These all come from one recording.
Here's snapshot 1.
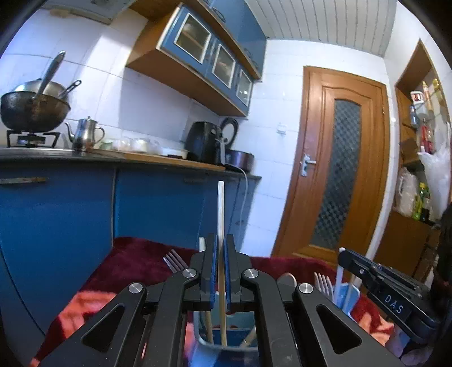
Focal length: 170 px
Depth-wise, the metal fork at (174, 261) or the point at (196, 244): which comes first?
The metal fork at (174, 261).
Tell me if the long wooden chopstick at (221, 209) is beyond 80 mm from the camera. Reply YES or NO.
YES.
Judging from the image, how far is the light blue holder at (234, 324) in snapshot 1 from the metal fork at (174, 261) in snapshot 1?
94 mm.
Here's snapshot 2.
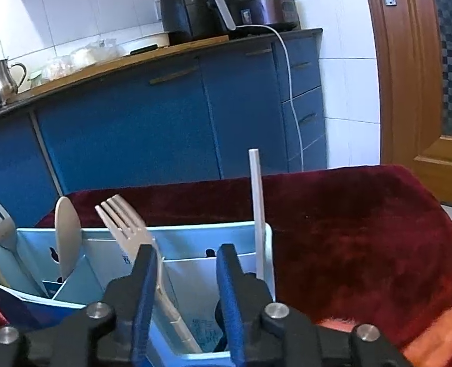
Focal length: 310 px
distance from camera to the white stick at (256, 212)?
154 mm.
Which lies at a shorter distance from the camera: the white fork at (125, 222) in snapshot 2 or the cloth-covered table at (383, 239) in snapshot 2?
The white fork.
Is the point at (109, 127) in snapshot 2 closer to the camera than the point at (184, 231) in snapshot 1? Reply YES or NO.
YES.
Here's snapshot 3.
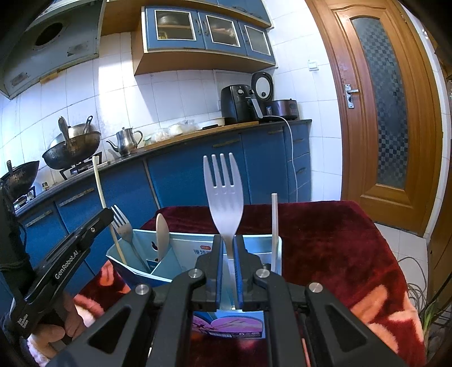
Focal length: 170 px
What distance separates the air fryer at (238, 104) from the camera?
991 mm.
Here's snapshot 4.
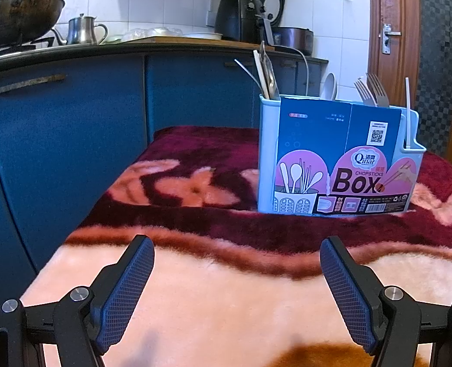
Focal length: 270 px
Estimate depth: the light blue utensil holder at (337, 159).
233 mm.
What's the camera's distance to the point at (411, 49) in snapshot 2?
992 mm.
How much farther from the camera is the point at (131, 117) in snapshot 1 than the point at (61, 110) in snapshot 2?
309 mm.
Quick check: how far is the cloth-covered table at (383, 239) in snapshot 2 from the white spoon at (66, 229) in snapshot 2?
284 mm.
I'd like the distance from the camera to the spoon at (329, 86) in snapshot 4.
254 mm.
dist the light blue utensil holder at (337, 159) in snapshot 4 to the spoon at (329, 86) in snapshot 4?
83 mm.
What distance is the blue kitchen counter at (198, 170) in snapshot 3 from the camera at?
702 mm.
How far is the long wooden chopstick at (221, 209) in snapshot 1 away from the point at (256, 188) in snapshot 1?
1411 mm.
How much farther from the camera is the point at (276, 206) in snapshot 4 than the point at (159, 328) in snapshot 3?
225 mm.
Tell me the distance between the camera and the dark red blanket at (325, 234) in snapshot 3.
284 mm.
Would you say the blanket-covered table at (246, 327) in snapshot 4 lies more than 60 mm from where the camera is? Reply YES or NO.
YES.
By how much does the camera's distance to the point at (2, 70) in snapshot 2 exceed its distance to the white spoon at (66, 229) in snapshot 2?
561 mm.
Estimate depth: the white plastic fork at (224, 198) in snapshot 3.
137 mm.
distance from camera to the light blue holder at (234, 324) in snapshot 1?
136 mm.
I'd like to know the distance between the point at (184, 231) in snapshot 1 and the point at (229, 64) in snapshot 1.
1185 mm.
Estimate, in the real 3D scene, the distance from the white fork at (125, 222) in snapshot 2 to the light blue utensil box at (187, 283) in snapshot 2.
57 mm.
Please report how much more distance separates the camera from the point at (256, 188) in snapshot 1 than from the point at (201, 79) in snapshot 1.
635 mm.
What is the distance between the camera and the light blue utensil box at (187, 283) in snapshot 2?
179 mm.
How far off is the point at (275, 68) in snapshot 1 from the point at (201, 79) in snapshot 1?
965 mm.
